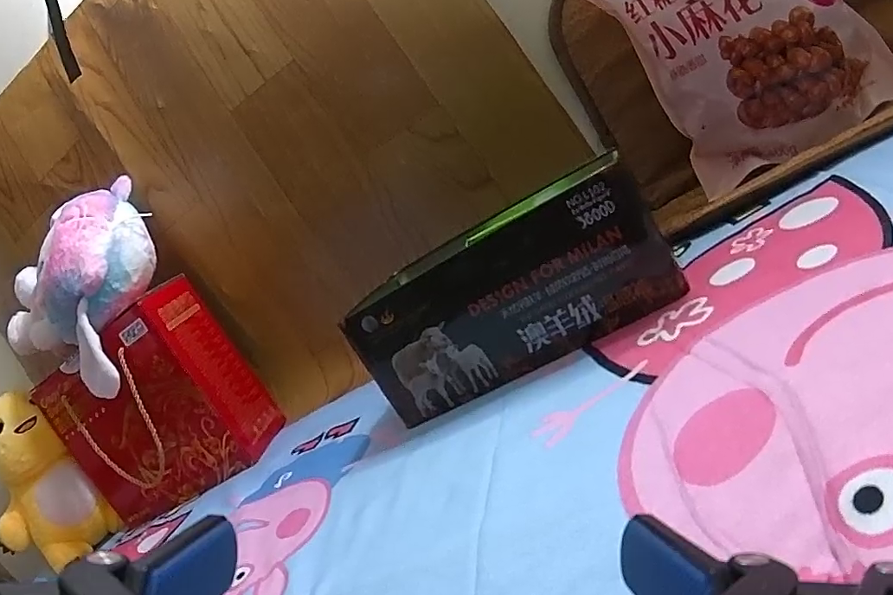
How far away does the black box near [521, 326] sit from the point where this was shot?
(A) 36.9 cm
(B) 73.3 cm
(A)
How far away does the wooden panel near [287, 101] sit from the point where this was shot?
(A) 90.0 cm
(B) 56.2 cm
(B)
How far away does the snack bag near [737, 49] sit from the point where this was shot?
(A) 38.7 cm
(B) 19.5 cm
(A)
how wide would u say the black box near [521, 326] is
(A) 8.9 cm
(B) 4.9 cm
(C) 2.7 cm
(A)
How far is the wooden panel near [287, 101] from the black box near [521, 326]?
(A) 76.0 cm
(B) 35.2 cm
(B)
